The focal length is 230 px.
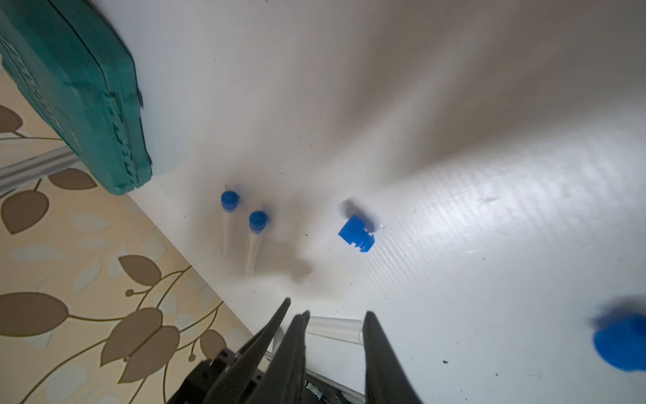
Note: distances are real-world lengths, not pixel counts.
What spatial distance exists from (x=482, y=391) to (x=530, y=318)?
98mm

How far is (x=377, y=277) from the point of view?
17.2 cm

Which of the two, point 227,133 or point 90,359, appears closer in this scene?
point 227,133

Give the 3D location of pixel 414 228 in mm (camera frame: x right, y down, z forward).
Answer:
(52, 14, 128)

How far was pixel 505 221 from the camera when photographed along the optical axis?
3.86 inches

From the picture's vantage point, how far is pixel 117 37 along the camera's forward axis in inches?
7.84

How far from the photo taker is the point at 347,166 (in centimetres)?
13.2

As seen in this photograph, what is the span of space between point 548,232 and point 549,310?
1.78 inches

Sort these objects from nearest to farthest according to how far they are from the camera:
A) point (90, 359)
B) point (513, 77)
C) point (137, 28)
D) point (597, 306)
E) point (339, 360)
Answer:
point (513, 77), point (597, 306), point (137, 28), point (339, 360), point (90, 359)

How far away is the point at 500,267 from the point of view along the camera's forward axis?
11.0 centimetres

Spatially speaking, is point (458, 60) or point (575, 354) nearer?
point (458, 60)

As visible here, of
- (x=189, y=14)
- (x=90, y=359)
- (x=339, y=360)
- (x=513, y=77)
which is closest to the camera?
(x=513, y=77)

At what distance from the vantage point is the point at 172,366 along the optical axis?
611mm

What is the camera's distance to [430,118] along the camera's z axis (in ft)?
0.307

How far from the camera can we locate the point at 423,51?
0.083 meters

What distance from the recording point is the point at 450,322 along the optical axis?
0.152 meters

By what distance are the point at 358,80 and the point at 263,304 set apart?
1.234 feet

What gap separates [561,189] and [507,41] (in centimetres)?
5.4

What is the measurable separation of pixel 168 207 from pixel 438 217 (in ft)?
1.423

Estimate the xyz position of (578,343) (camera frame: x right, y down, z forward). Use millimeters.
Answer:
(125, 65, 108)

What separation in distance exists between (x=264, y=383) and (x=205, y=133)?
192mm

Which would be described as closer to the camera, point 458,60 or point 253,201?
point 458,60

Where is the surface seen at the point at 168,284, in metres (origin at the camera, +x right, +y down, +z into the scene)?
(-0.430, 0.215, 0.650)
